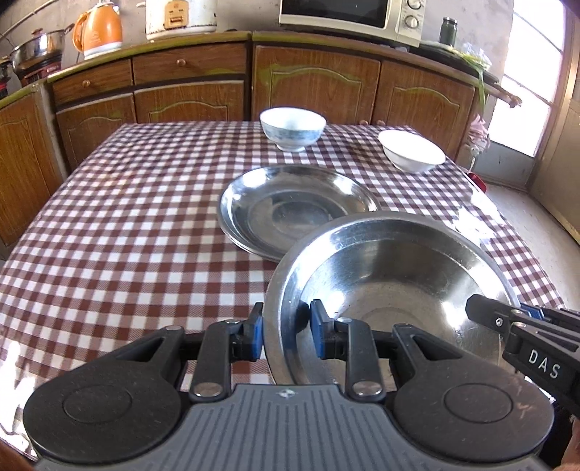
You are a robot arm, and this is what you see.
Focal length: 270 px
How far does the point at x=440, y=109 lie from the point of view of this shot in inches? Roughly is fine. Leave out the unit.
28
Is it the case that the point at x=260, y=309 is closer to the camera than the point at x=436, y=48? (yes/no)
Yes.
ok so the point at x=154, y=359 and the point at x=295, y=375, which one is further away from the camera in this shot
point at x=295, y=375
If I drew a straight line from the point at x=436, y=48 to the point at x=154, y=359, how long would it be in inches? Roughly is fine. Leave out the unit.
44
